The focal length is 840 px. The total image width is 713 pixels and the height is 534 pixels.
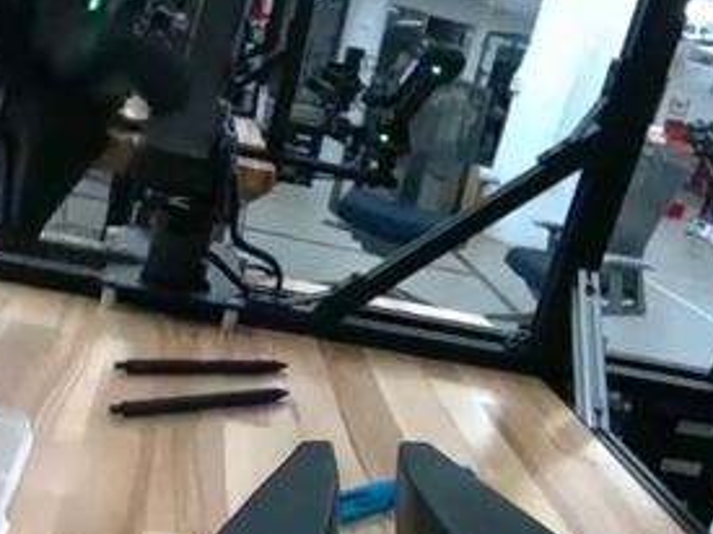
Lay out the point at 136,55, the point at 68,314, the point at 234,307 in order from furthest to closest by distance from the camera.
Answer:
the point at 234,307
the point at 68,314
the point at 136,55

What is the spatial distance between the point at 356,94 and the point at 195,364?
2.059 metres

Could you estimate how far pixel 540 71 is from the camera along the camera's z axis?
496.8cm

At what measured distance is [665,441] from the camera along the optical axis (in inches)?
33.58

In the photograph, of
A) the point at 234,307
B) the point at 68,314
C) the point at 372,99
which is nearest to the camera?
the point at 68,314

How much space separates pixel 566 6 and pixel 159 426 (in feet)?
15.717

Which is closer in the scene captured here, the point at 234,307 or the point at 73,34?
the point at 73,34

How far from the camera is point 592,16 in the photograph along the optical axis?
4874 mm

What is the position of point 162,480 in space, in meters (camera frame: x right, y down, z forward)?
(-0.111, 0.122, 0.464)

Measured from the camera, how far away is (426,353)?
2.612 feet

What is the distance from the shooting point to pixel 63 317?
669 mm

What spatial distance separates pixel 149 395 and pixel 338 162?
5.439ft

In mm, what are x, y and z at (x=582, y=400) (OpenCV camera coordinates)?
(196, 118, 743)

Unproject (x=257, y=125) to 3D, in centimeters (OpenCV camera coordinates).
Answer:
(-24.4, -34.0, 206.7)

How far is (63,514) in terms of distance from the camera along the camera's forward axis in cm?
40.9

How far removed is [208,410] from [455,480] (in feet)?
1.634

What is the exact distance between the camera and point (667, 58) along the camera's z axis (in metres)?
0.752

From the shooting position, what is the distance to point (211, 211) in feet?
2.425

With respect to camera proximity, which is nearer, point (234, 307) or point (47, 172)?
point (47, 172)

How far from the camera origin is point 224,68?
692mm

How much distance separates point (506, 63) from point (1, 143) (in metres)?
4.771

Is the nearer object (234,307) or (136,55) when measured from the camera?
(136,55)

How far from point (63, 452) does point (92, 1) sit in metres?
0.250
